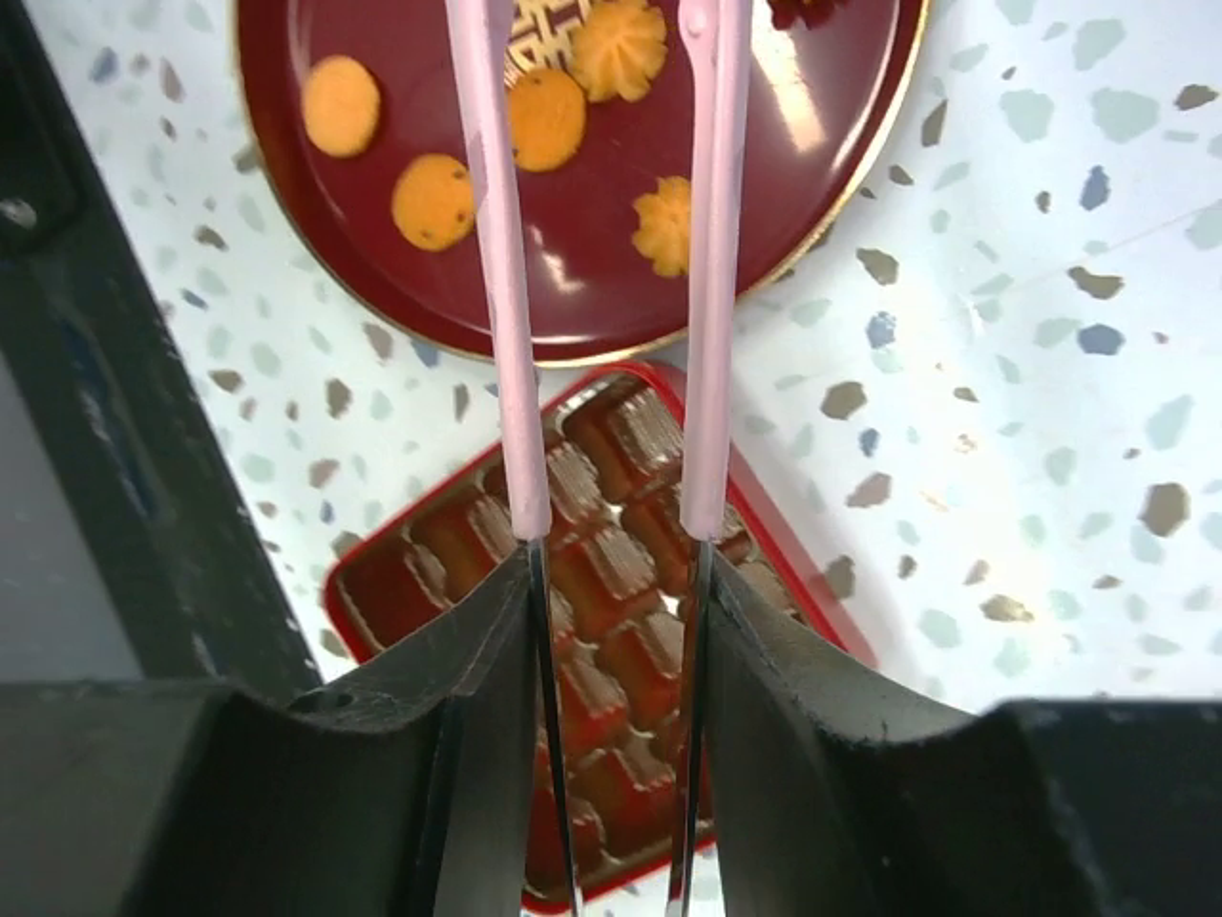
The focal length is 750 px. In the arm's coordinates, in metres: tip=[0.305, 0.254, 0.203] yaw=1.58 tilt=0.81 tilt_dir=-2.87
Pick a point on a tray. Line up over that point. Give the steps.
Tray: pixel (611, 574)
Where the gripper would land: (725, 476)
Gap right in the image ~ -0.053 m
Gap up in the image ~ -0.049 m
Image right, in the arm's axes = (cos(yaw), sin(yaw)) = (cos(1.58), sin(1.58)) = (-0.009, 1.000)
Image up, in the arm's axes = (-sin(yaw), cos(yaw)) = (-1.000, -0.009)
Move = gap right * image right + gap up * image up = -0.053 * (-0.009, 1.000) + (-0.049) * (-1.000, -0.009) = (0.049, -0.053) m
Goal = tip + move = (0.305, 0.254) + (0.049, -0.053) = (0.354, 0.201) m
Length of the move = sqrt(0.049**2 + (-0.053)**2) = 0.072 m
Lined up before moving (within 0.02 m)? 0.072 >= 0.02, so no
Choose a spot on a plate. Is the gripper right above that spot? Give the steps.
Plate: pixel (573, 306)
Where the gripper would land: (725, 476)
Gap right in the image ~ -0.073 m
Gap up in the image ~ 0.072 m
Image right, in the arm's axes = (cos(yaw), sin(yaw)) = (cos(1.58), sin(1.58)) = (-0.009, 1.000)
Image up, in the arm's axes = (-sin(yaw), cos(yaw)) = (-1.000, -0.009)
Move = gap right * image right + gap up * image up = -0.073 * (-0.009, 1.000) + 0.072 * (-1.000, -0.009) = (-0.071, -0.074) m
Goal = tip + move = (0.305, 0.254) + (-0.071, -0.074) = (0.234, 0.180) m
Length of the move = sqrt((-0.071)**2 + (-0.074)**2) = 0.103 m
Lined up (within 0.02 m)? 0.103 >= 0.02, so no
